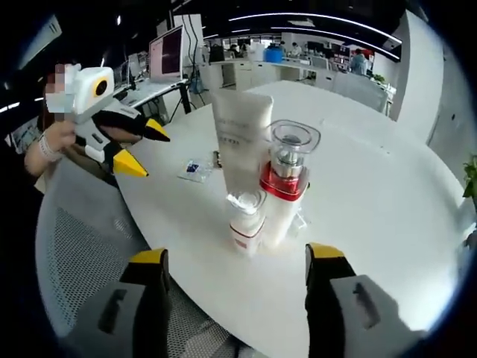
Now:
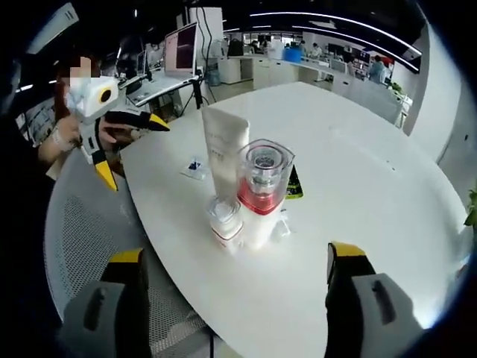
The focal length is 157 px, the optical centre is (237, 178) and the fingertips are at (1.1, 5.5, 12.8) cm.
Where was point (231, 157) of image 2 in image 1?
[249, 143]
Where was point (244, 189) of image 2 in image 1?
[269, 174]
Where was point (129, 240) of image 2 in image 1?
[129, 254]
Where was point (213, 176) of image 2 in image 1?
[225, 169]
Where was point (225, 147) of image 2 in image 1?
[241, 132]
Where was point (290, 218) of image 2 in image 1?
[304, 209]
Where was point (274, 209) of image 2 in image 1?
[302, 194]
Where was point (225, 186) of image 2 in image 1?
[241, 178]
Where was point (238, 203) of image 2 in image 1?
[263, 192]
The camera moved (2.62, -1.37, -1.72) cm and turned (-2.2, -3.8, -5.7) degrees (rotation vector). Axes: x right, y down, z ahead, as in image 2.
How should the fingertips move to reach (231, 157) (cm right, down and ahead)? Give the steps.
Match in image 1: (249, 143)
Lens distortion: small
Corrected for the turn = (249, 143) rotated by (2.2, 3.8, 5.7) degrees = (263, 138)
Disparity in x = 263 - 231 = 32 px
Pixels from centre = 263 - 237 = 26 px
Depth = (focal length × move right - pixels from centre × move ahead) / disparity = (157 × 2.62 - 26 × (-1.72)) / 32 = (411.34 - (-44.72)) / 32 = 456.06 / 32 = 14.3 cm
Right of the camera = (x - centre x) × depth / focal length = (231 - 237) × 14.3 / 157 = -0.5 cm
Down from the camera = (y - centre y) × depth / focal length = (157 - 178) × 14.3 / 157 = -1.9 cm
Offset = (right, down, depth) - fingertips = (-0.5, -1.9, 14.3) - (1.1, 5.5, 12.8) = (-1.6, -7.4, 1.5) cm
Between the fingers? no
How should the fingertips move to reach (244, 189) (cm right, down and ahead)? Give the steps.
Match in image 1: (269, 174)
Lens distortion: small
Corrected for the turn = (269, 174) rotated by (2.2, 3.8, 5.7) degrees = (281, 172)
Disparity in x = 281 - 244 = 37 px
Pixels from centre = 281 - 237 = 44 px
Depth = (focal length × move right - pixels from centre × move ahead) / disparity = (157 × 2.62 - 44 × (-1.72)) / 37 = (411.34 - (-75.68)) / 37 = 487.02 / 37 = 13.2 cm
Right of the camera = (x - centre x) × depth / focal length = (244 - 237) × 13.2 / 157 = 0.6 cm
Down from the camera = (y - centre y) × depth / focal length = (189 - 178) × 13.2 / 157 = 0.9 cm
Offset = (right, down, depth) - fingertips = (0.6, 0.9, 13.2) - (1.1, 5.5, 12.8) = (-0.5, -4.6, 0.4) cm
Between the fingers? no
